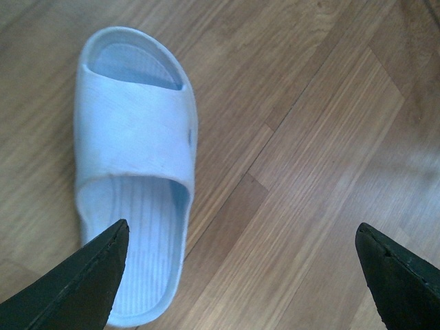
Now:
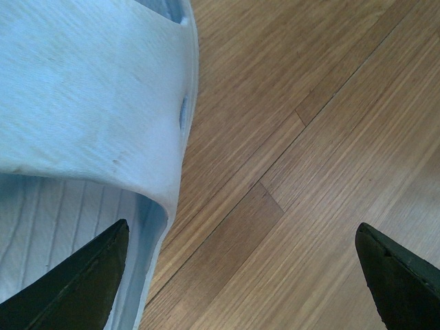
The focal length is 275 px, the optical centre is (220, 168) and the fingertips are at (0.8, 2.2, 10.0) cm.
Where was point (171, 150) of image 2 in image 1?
[186, 158]
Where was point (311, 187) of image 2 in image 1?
[286, 172]
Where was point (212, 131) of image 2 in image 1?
[210, 145]
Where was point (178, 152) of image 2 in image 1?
[190, 159]
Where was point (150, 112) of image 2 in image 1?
[173, 141]
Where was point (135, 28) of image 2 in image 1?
[160, 101]
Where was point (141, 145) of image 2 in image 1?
[172, 157]
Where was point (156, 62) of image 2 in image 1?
[172, 115]
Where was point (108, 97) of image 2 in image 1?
[154, 137]
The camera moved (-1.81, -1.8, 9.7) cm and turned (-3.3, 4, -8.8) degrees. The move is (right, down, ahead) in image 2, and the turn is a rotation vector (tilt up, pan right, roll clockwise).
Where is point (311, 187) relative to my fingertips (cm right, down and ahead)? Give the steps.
Match in image 1: (286, 172)
Lens distortion: small
With the camera's turn undone = (286, 172) rotated by (3.3, -4, 8.8) degrees = (266, 165)
Disparity in x = 266 - 311 = -45 px
Pixels from centre = 266 - 220 = 46 px
Depth = (focal length * move right - pixels from centre * move ahead) / disparity = (275 * (-1.81) - 46 * 9.7) / (-45) = (-497.75 - 446.2) / (-45) = -943.95 / (-45) = 21.0 cm
Right of the camera = (x - centre x) * depth / focal length = (311 - 220) * 21.0 / 275 = 6.9 cm
Down from the camera = (y - centre y) * depth / focal length = (187 - 168) * 21.0 / 275 = 1.5 cm
From the fingertips = (right, down, depth) - fingertips = (6.9, 1.5, 21.0) - (0.8, 2.2, 10.0) = (6.1, -0.7, 11.0) cm
Would closing now pinch that exact spot? no
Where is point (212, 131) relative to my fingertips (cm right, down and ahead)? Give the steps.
Match in image 1: (210, 145)
Lens distortion: small
With the camera's turn undone = (210, 145) rotated by (3.3, -4, 8.8) degrees = (196, 126)
Disparity in x = 196 - 212 = -16 px
Pixels from centre = 196 - 220 = -24 px
Depth = (focal length * move right - pixels from centre * move ahead) / disparity = (275 * (-1.81) - (-24) * 9.7) / (-16) = (-497.75 - (-232.8)) / (-16) = -264.95 / (-16) = 16.6 cm
Right of the camera = (x - centre x) * depth / focal length = (212 - 220) * 16.6 / 275 = -0.5 cm
Down from the camera = (y - centre y) * depth / focal length = (131 - 168) * 16.6 / 275 = -2.2 cm
From the fingertips = (right, down, depth) - fingertips = (-0.5, -2.2, 16.6) - (0.8, 2.2, 10.0) = (-1.3, -4.4, 6.6) cm
Would closing now pinch that exact spot? no
